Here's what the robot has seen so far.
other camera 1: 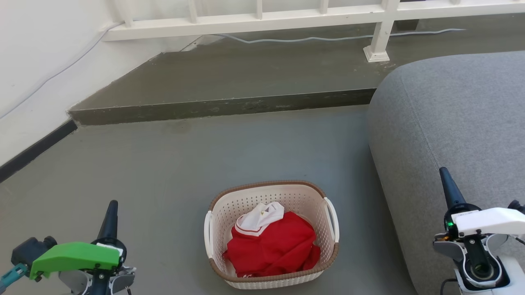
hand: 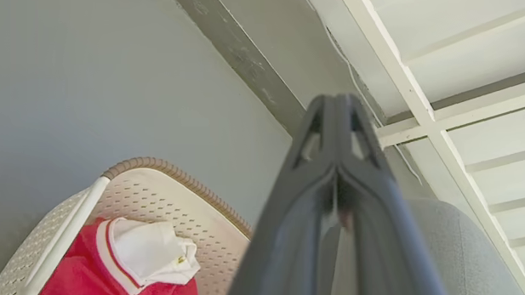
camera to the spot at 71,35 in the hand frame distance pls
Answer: 21.9 inches
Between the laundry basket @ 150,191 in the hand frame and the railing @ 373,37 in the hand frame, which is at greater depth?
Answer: The railing
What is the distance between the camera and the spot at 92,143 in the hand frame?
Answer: 21.6 inches
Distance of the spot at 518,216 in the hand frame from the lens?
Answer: 45.3 inches
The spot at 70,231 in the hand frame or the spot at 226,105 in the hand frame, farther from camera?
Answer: The spot at 226,105 in the hand frame
